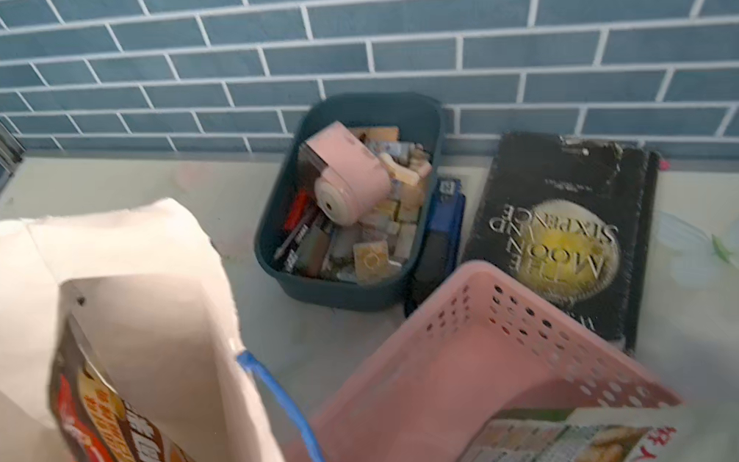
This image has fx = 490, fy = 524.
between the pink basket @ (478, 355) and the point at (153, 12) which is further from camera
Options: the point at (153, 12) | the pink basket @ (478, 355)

the point at (153, 12)

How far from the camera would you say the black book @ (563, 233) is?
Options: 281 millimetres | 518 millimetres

518 millimetres

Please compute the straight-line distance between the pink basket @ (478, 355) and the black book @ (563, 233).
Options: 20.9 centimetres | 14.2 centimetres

14.2 centimetres

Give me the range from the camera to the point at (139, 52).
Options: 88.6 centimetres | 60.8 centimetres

60.8 centimetres

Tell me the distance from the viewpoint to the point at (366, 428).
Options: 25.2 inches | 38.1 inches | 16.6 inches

16.6 inches

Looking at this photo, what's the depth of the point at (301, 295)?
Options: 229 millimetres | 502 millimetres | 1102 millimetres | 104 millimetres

502 millimetres

